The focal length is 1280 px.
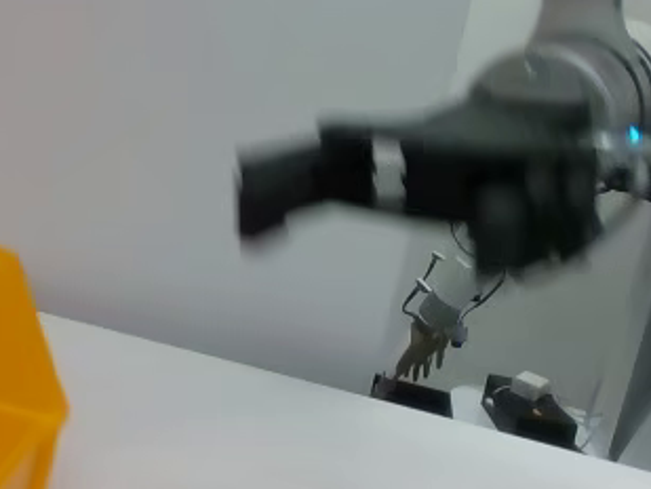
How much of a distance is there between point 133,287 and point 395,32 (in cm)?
23.9

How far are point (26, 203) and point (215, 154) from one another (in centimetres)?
12.7

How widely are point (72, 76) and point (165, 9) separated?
0.073 m

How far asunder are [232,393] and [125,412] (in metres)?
0.082

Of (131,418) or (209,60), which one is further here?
(209,60)

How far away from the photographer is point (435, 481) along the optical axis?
0.704 m

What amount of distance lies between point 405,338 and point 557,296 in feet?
1.503

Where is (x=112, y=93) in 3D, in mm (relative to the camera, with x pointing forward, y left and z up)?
(813, 136, 96)

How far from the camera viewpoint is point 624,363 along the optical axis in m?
2.197

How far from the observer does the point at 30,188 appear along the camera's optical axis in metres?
0.827

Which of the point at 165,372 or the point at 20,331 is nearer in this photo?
the point at 20,331

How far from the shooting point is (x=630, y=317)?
221.6 cm

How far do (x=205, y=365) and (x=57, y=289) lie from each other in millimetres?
124

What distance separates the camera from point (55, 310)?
847 millimetres

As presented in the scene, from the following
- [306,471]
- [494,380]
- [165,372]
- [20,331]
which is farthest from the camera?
[494,380]

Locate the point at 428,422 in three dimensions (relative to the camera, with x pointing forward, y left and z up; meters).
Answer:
(0.785, -0.062, -0.108)

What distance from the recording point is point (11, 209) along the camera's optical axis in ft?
2.724

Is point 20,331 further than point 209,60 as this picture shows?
No

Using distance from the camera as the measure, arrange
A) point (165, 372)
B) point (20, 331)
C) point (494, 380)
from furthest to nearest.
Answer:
point (494, 380), point (165, 372), point (20, 331)

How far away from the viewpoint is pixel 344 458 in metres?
0.704

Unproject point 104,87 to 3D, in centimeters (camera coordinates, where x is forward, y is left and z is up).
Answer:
(81.2, 14.1, 10.0)

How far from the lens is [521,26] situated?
2.576 metres

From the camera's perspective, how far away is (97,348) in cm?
77.5
